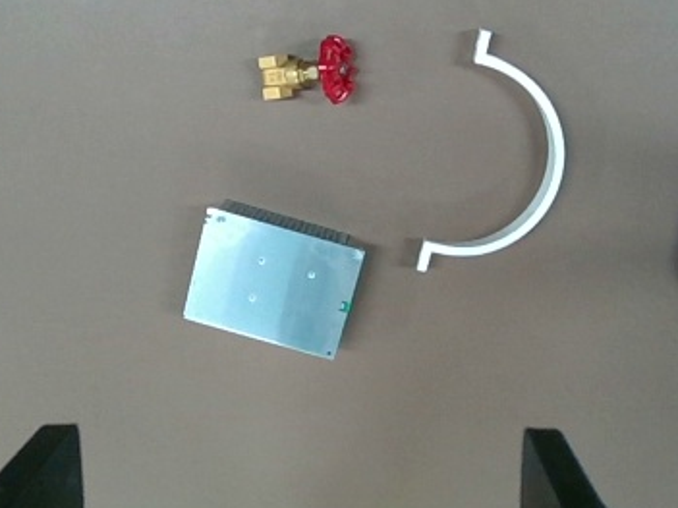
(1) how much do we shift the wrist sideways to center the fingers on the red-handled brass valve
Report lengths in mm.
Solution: Just about 39 millimetres left.
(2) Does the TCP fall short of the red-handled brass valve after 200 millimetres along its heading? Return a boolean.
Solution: True
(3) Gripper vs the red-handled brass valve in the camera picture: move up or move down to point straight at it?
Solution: Up, in its own frame.
